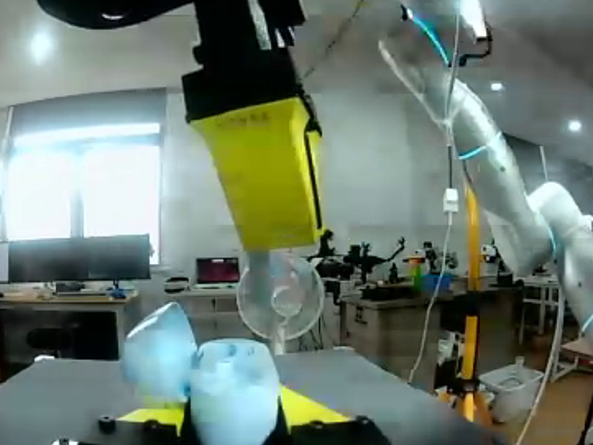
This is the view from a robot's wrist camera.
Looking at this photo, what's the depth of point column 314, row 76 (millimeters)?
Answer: Approximately 2868mm.
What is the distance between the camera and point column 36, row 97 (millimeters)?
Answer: 2324mm, roughly.
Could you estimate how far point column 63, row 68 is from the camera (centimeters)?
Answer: Maybe 208.0cm.
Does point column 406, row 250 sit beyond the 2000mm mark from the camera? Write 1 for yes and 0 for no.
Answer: 1
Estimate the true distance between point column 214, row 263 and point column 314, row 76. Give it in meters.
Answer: roughly 1.820m
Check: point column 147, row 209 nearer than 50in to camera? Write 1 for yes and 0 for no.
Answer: 0
